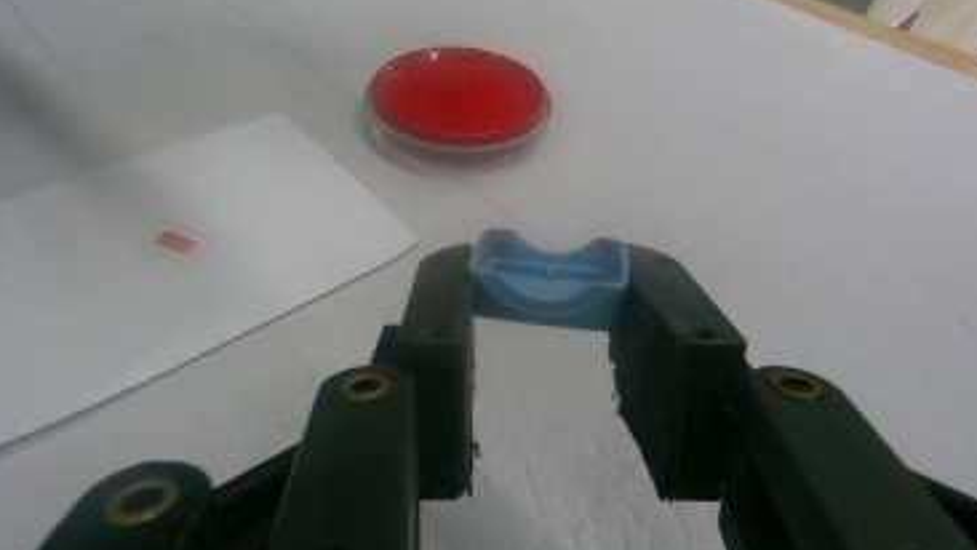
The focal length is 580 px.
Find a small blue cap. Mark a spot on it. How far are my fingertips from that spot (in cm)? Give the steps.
Where the fingertips would meet: pixel (538, 294), depth ≈ 11.2 cm
Small blue cap: pixel (548, 273), depth ≈ 8.5 cm
Forward = object depth − fingertip depth = 8.5 − 11.2 = -2.7 cm
Right of the fingertips ≈ -0.1 cm
Down from the fingertips ≈ -0.5 cm
Straight-line distance = √(forward² + right² + down²) = √((-2.7)² + (-0.1)² + (-0.5)²) = 2.7 cm
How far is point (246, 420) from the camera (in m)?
0.152
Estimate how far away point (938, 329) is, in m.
0.193
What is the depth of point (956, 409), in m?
0.171
